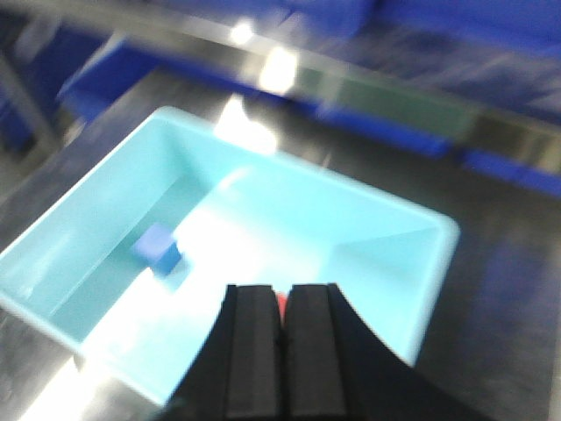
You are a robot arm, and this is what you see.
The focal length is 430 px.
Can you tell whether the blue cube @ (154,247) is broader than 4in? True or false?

false

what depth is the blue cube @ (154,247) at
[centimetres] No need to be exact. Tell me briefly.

The z-distance from the camera to the blue cube @ (154,247) is 43cm.

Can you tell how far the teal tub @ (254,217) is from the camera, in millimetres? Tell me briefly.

Along the camera's viewing axis, the teal tub @ (254,217) is 492mm out.

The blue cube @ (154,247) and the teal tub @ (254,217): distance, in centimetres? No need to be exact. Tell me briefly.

The distance of the blue cube @ (154,247) from the teal tub @ (254,217) is about 12cm.

